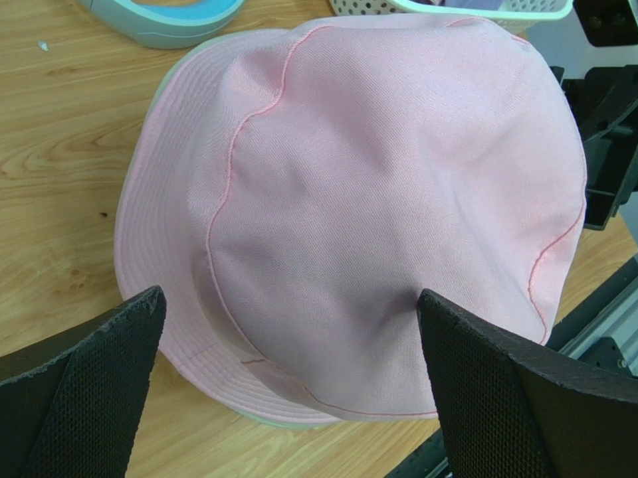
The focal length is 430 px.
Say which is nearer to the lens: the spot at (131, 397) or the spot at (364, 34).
The spot at (131, 397)
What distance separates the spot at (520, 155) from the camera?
17.2 cm
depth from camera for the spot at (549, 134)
17.6 cm
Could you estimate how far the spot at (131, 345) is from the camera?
11.6 cm
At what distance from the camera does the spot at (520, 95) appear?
17.0 cm
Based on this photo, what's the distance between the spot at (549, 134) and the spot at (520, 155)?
1.6 cm
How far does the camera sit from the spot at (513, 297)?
16.4 cm
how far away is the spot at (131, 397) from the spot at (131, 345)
1.4 cm
